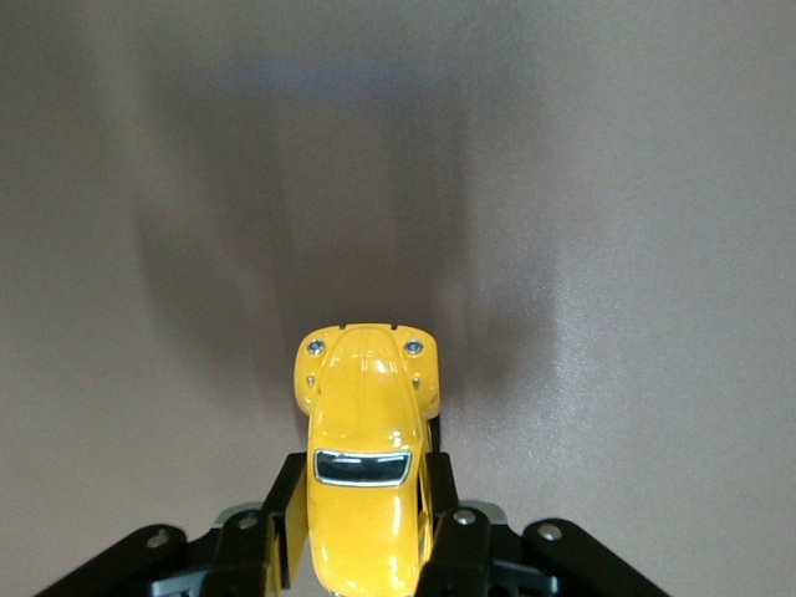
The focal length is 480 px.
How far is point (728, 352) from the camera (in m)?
0.15
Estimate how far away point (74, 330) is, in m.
0.17
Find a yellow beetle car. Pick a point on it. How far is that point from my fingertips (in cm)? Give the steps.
Where the fingertips would meet: pixel (369, 475), depth ≈ 16.4 cm
Yellow beetle car: pixel (366, 379), depth ≈ 14.3 cm
Forward = object depth - fingertip depth = 14.3 - 16.4 = -2.1 cm
Right of the fingertips ≈ 0.0 cm
Down from the fingertips ≈ -3.6 cm
Distance = √(forward² + right² + down²) = √((-2.1)² + 0.0² + (-3.6)²) = 4.2 cm
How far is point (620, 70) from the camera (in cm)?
13.7
